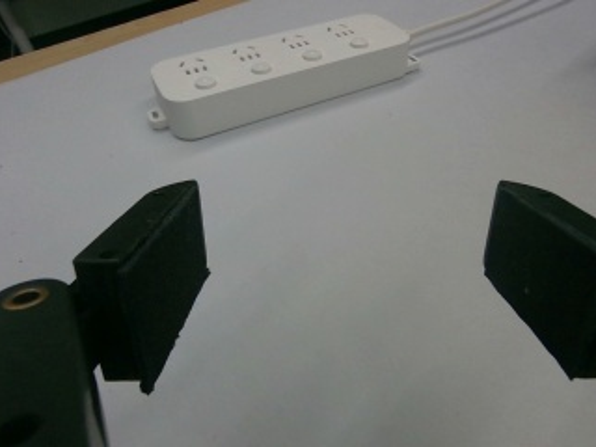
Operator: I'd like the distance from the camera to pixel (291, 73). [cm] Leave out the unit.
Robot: 29.1
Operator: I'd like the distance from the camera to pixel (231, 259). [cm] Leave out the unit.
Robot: 22.0
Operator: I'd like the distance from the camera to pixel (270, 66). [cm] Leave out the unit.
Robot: 29.9
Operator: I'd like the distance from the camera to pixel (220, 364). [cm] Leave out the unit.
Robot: 18.0
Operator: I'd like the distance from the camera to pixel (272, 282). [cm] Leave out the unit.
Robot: 20.8
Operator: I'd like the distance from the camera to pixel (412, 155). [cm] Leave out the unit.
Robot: 27.1
